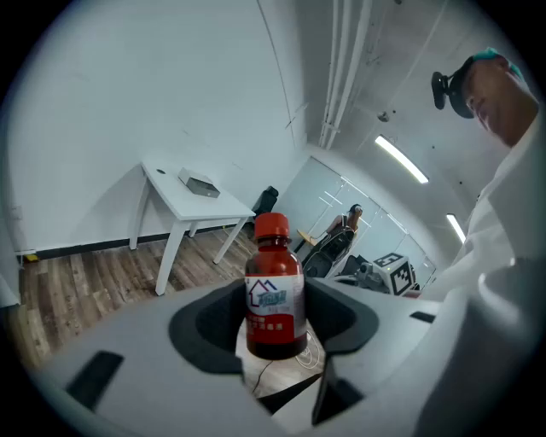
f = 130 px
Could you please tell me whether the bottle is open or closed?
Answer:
The bottle is closed with its cap on.
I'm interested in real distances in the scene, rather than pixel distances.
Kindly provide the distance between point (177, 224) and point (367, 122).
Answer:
289.9 centimetres
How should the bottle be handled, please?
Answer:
Grip it gently and keep it upright.
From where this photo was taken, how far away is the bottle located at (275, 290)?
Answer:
7.6 centimetres
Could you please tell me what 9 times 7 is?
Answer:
It is 63.
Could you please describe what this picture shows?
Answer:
A gripper holds a small reddish-brown bottle with a red cap in a room with a white table, a wooden-look floor and people in the background.
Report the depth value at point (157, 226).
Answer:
92.9 centimetres
